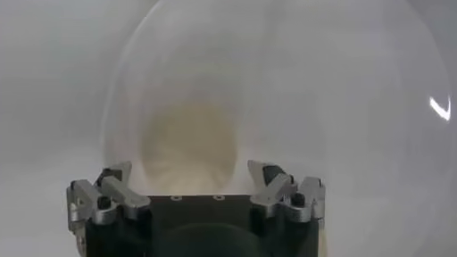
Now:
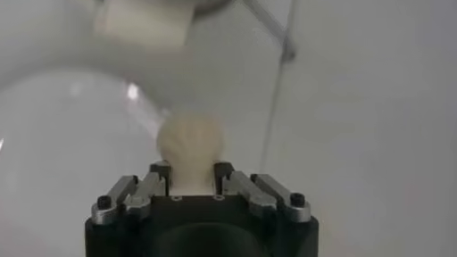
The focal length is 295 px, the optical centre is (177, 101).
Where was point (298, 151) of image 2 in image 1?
out of view
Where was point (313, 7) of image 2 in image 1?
out of view
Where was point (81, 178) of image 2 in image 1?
[295, 146]
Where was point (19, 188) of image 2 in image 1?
[205, 171]
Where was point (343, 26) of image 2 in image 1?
out of view
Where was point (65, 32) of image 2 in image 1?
out of view
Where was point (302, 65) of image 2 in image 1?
out of view
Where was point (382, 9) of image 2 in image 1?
out of view
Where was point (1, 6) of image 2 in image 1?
out of view
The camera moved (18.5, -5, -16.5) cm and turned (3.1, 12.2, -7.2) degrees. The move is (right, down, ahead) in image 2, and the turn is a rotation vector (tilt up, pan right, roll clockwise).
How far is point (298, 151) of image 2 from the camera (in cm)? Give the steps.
Match in image 1: out of view, so can't triangulate
Estimated depth ≈ 58.6 cm
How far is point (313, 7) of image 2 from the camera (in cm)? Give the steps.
Match in image 1: out of view, so can't triangulate
Estimated depth ≈ 58.9 cm
